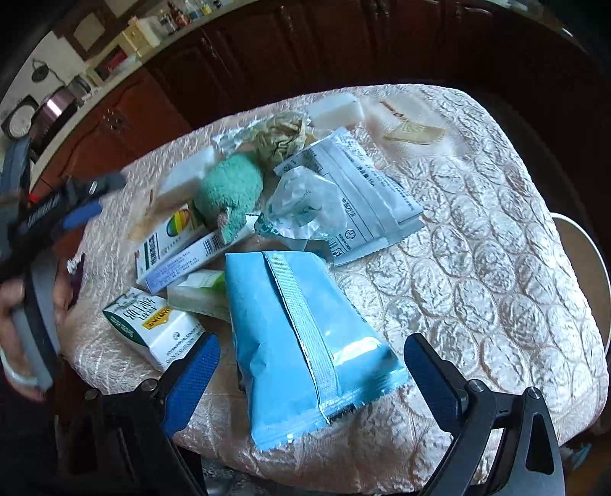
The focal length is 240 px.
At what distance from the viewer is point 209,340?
4.05 inches

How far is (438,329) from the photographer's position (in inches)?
5.28

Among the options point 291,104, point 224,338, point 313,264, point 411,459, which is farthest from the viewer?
point 291,104

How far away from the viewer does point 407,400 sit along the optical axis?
4.13 inches

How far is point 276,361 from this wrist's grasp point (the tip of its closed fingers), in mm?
34

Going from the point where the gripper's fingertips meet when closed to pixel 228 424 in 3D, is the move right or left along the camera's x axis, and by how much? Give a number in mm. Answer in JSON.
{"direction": "left", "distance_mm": 48}

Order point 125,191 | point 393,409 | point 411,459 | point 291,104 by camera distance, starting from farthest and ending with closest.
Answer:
point 125,191 → point 291,104 → point 393,409 → point 411,459

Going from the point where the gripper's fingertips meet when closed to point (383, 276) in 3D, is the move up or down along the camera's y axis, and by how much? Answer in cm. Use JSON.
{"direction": "up", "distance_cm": 3.2}

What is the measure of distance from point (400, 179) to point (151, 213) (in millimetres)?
329

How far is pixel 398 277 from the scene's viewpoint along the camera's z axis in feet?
0.527

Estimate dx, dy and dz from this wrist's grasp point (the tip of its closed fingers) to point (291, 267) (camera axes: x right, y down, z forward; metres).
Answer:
(-0.010, -0.038, 0.005)

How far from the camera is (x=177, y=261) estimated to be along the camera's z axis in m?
0.174

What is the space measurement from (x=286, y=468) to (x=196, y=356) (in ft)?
0.258

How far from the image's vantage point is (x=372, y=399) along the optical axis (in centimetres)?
10.4

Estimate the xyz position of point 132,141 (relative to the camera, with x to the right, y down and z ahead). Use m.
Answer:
(-0.780, -0.572, 0.711)

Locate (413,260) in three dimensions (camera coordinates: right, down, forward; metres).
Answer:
(0.077, -0.007, 0.162)

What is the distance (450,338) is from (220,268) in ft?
0.617

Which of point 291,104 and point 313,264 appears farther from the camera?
point 291,104

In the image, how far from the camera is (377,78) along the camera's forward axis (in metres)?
0.901

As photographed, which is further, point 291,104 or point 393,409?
point 291,104

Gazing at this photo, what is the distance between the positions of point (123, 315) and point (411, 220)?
9.57 inches

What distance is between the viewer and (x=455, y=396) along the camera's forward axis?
0.194 feet

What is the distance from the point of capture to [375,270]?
0.167 metres

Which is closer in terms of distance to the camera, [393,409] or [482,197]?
[393,409]

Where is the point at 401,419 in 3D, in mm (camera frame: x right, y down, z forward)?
(47, 76, 96)

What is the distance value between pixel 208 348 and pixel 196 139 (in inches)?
14.92

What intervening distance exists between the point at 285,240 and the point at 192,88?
1332mm
